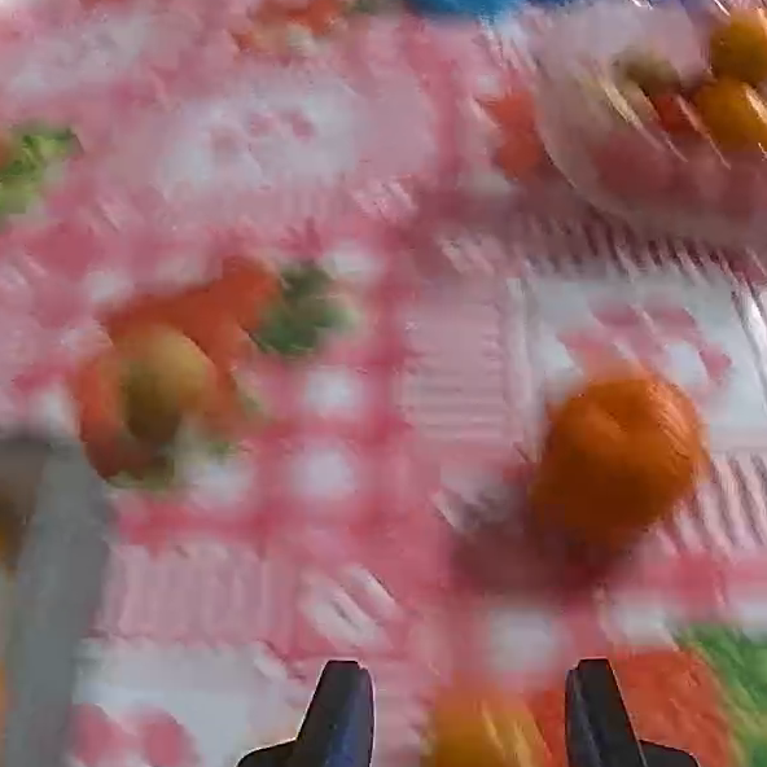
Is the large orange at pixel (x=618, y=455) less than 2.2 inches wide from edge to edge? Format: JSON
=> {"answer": true}
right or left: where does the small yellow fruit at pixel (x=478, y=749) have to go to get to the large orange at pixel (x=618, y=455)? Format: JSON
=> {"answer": "right"}
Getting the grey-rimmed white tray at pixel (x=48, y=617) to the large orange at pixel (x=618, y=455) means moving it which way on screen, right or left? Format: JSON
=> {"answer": "right"}
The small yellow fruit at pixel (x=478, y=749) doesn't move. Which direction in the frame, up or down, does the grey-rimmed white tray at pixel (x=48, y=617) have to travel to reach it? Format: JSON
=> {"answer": "down"}
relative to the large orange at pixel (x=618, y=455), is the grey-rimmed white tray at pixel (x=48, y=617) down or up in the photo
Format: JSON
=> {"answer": "down"}
